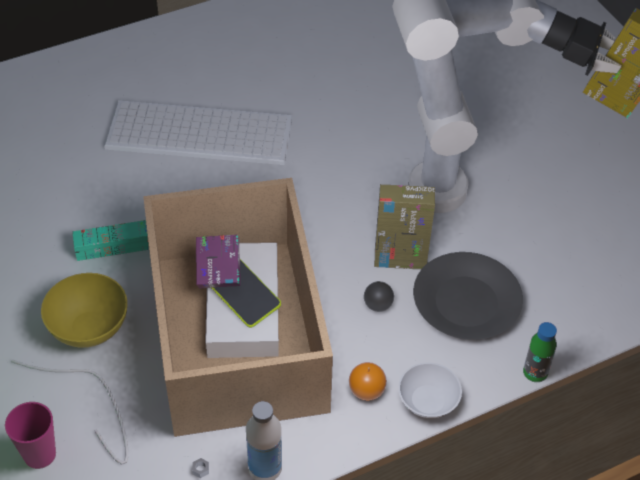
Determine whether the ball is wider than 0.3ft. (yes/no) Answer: No.
